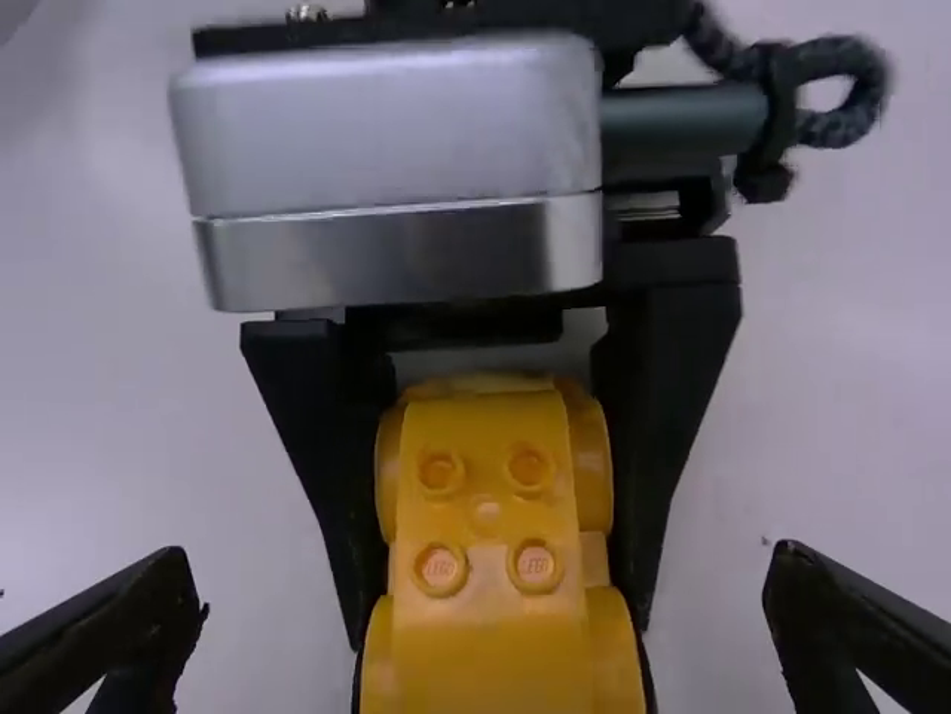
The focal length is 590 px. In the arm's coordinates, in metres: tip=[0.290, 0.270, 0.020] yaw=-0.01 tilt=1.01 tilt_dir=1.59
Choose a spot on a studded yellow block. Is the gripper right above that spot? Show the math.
Studded yellow block: pixel (500, 618)
Where the gripper would land: (483, 585)
Gap right in the picture ≈ 0.002 m
Gap up in the picture ≈ -0.005 m
Picture right, in the arm's axes = (cos(yaw), sin(yaw)) = (cos(-0.01), sin(-0.01)) = (1.000, -0.010)
Picture up, in the arm's axes = (-sin(yaw), cos(yaw)) = (0.010, 1.000)
Move = gap right × picture right + gap up × picture up = 0.002 × (1.000, -0.010) + (-0.005) × (0.010, 1.000) = (0.002, -0.005) m
Goal = tip + move = (0.290, 0.270) + (0.002, -0.005) = (0.292, 0.265) m
Length of the move = √(0.002² + (-0.005)²) = 0.005 m
Lined up (within 0.02 m)? 0.005 < 0.02, so yes
